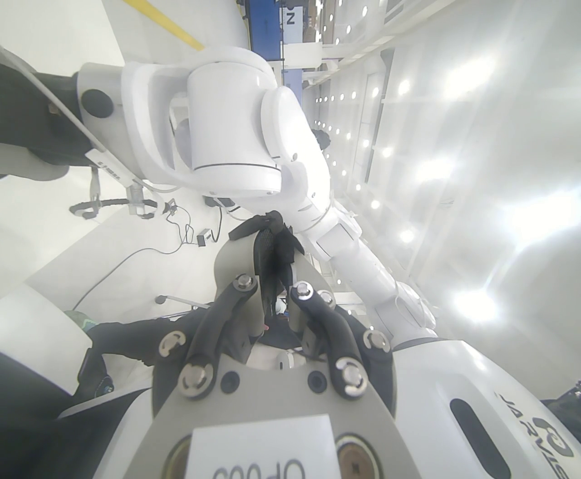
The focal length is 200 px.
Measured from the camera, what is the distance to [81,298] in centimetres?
100.3

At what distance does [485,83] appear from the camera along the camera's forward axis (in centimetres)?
279.5

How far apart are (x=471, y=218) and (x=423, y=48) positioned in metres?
3.29

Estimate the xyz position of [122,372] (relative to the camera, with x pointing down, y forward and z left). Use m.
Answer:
(0.808, 1.216, 0.941)

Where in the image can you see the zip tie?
(268, 224)

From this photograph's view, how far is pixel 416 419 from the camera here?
26.0 cm

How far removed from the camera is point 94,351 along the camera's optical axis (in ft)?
2.19

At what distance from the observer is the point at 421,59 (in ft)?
12.30

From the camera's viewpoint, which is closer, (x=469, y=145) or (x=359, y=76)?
(x=469, y=145)

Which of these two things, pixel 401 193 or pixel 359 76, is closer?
pixel 401 193

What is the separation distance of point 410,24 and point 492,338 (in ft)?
18.00

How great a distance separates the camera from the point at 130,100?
0.12 meters

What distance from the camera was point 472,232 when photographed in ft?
9.83

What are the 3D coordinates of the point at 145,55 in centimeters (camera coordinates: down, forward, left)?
(-135.8, 150.6, 99.3)

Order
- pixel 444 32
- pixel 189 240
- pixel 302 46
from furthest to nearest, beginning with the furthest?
pixel 302 46, pixel 444 32, pixel 189 240

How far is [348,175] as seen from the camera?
246.16 inches

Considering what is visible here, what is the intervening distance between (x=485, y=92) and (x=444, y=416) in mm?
4292

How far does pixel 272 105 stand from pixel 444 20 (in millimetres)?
5457
